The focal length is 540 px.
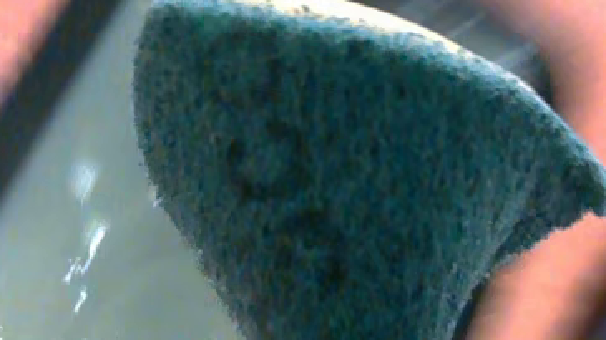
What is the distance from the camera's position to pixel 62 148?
215 millimetres

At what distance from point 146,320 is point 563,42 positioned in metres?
0.24

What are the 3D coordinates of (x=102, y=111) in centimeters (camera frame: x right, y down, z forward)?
(-7.9, -2.3, 21.8)

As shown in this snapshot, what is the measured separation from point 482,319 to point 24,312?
19.3cm

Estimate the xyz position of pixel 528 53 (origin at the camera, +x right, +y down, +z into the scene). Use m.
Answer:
(0.115, -0.059, 0.262)

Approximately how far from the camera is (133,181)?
22.1cm

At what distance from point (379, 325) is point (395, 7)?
0.684ft

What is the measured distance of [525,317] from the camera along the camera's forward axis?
25.9 centimetres

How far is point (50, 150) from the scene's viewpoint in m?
0.21

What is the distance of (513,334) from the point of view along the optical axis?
257 millimetres

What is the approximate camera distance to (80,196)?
0.711ft

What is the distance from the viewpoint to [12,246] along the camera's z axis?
212mm

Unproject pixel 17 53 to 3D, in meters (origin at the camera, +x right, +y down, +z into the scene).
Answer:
(-0.111, -0.046, 0.214)

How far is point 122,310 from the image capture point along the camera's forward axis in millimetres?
220

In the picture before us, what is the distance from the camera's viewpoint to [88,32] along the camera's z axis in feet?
0.71

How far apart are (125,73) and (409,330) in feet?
0.61

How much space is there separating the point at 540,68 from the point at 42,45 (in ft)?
0.75

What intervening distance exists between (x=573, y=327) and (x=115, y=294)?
213 millimetres
